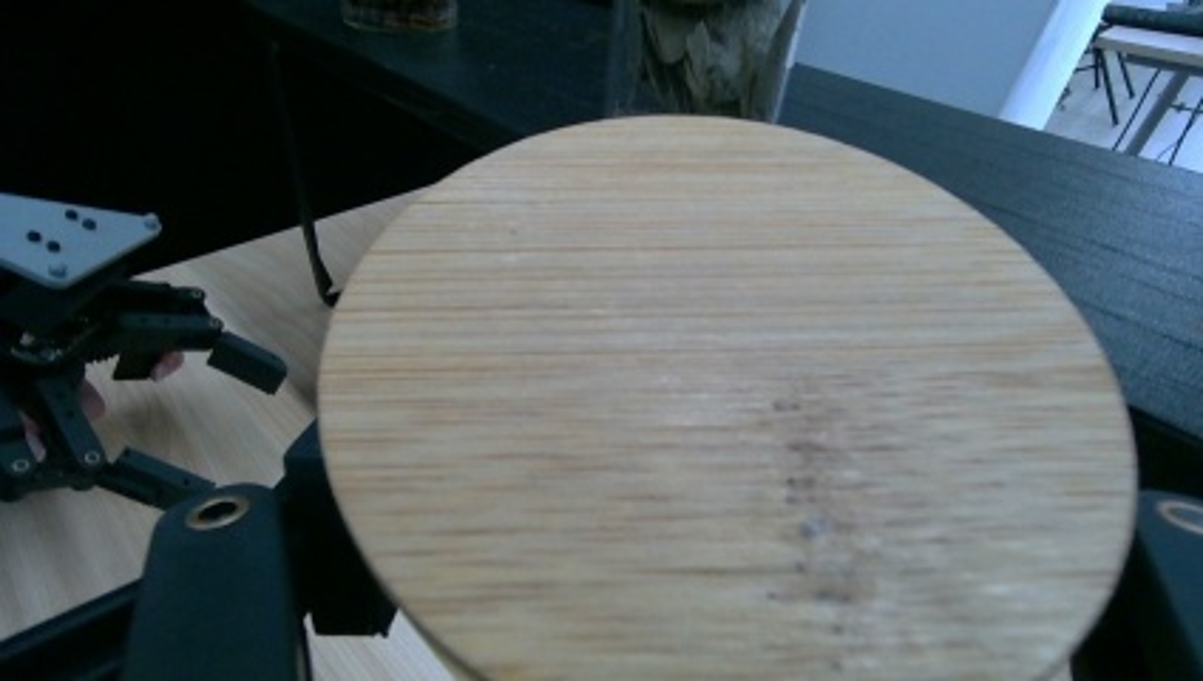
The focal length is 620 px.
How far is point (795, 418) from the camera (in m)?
0.066
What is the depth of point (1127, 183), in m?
0.234
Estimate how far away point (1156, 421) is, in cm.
12.7
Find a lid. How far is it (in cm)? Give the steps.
Location: (727, 398)
Edges: (319, 398), (1122, 398)
Span in pixels = 1122 - 319 = 803 px
Actual span: about 8.8 cm
Distance = focal length * actual span / span in pixels = 620 * 8.8 / 803 = 6.8 cm
